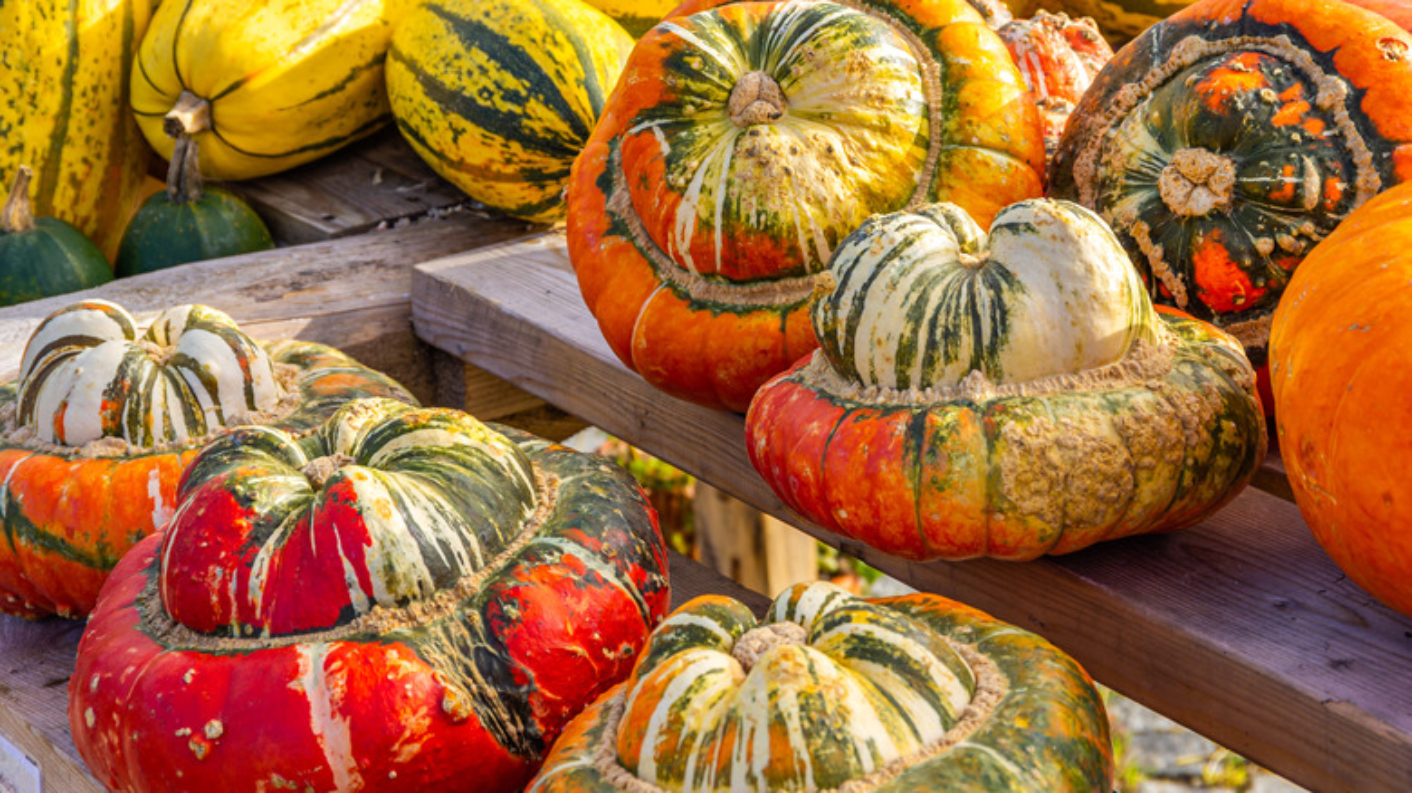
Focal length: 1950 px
Operator: If I drew a straight line from the small green gourd seen at <189, 221> to the green and white turban squash seen at <1003, 391>, how long would it be? In inches, please.
Robot: 27.5 in
Operator: What distance separates pixel <768, 200> from pixel <129, 368>? In inches, please.
Robot: 14.0 in
Operator: Depth order question: does the small green gourd seen at <189, 221> come after pixel <129, 368> going away from the camera?
Robot: yes
Operator: Estimate depth: the green and white turban squash seen at <1003, 391>. In inches, please.
Robot: 36.8 in
Operator: Give me the depth of pixel <768, 200>. In inches, please.
Robot: 40.7 in
